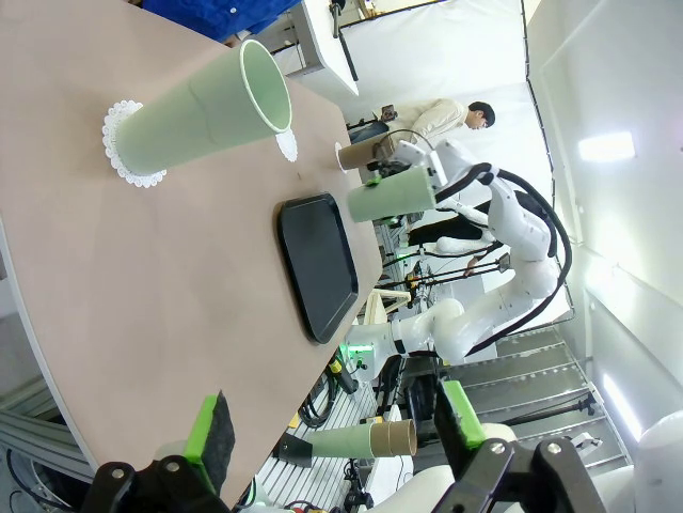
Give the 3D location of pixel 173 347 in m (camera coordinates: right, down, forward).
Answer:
(-0.158, 0.081, 0.349)

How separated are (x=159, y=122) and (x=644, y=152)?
3.339 m

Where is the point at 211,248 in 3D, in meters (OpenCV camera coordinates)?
(-0.151, -0.020, 0.455)

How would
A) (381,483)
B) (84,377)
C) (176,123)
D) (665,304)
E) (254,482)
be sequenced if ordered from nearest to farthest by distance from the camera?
1. (84,377)
2. (176,123)
3. (254,482)
4. (381,483)
5. (665,304)

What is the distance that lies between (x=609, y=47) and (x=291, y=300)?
3.471 m

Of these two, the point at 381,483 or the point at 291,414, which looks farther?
the point at 381,483

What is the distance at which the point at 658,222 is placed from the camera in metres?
2.230

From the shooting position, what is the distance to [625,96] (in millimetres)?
2309

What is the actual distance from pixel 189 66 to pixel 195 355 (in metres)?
0.392

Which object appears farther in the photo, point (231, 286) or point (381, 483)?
point (381, 483)

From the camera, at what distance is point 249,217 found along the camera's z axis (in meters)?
0.567

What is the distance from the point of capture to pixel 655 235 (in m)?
2.291

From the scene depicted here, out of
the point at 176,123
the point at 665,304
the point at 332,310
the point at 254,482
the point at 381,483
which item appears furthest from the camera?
the point at 665,304

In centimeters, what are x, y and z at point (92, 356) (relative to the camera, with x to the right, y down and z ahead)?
(-19.0, 7.1, 25.5)

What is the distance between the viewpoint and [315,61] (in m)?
1.262

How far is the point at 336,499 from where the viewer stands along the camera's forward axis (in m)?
0.893

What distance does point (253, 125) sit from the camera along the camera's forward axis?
28.5 cm

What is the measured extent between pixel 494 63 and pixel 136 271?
4.219m

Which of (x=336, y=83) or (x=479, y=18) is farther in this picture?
(x=479, y=18)

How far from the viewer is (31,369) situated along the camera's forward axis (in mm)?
704

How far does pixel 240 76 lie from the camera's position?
0.844 ft

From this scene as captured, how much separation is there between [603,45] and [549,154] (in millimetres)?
1565

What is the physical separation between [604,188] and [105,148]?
3907 millimetres
